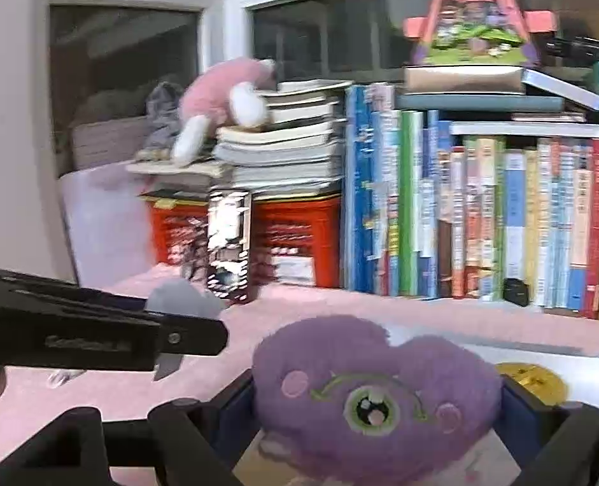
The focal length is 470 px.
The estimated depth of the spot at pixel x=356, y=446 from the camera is 11 centimetres.
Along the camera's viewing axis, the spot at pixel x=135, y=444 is 8 centimetres out.
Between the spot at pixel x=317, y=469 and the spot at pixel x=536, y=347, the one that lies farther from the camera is the spot at pixel x=536, y=347.
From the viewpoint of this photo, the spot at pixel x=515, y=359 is 42 centimetres away.
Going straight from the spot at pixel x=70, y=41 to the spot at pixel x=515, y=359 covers 80 centimetres.
